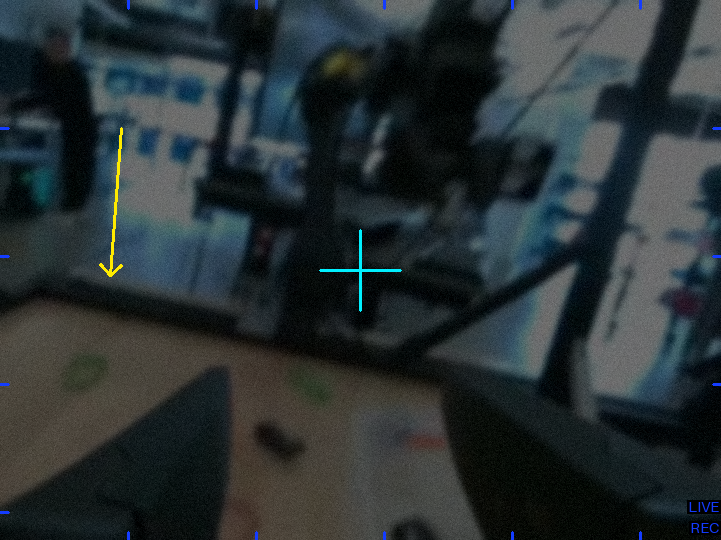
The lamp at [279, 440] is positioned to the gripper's left.
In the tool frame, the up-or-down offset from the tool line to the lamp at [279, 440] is 25.9 cm down.
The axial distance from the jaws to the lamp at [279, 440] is 34.5 cm.
